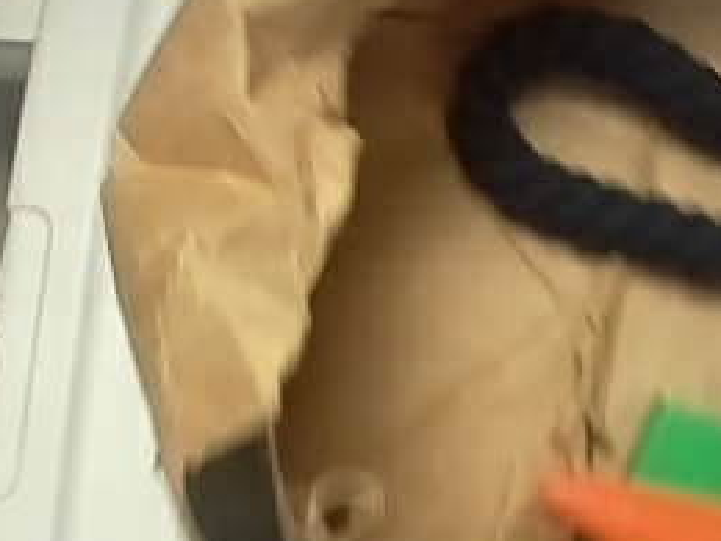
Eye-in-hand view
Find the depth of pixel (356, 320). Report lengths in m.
Approximately 0.250 metres.
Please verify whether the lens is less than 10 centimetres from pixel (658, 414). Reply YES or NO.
NO.
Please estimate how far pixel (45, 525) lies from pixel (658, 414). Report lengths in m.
Approximately 0.169 metres.
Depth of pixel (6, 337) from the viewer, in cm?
Approximately 26.9 centimetres.
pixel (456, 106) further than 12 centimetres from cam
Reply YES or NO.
YES.
